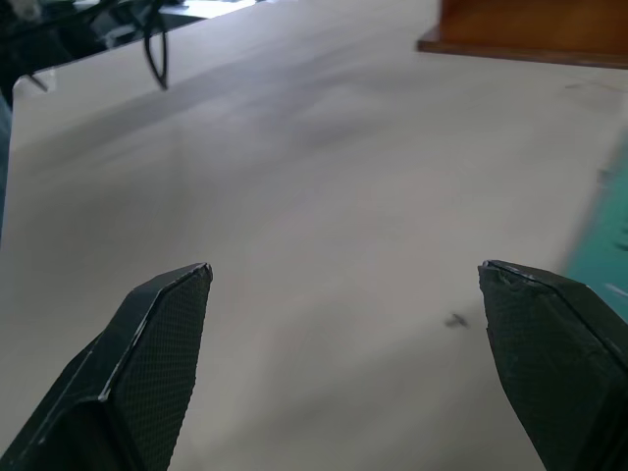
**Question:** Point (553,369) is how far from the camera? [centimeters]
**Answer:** Close to 6.8 cm.

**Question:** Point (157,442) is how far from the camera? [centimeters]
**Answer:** Close to 6.6 cm.

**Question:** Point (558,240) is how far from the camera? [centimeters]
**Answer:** Close to 15.7 cm.

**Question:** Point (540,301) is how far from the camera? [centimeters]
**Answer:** Close to 7.3 cm.

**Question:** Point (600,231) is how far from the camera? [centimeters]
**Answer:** Close to 15.7 cm.

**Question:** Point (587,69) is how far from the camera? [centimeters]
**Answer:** Close to 25.2 cm.

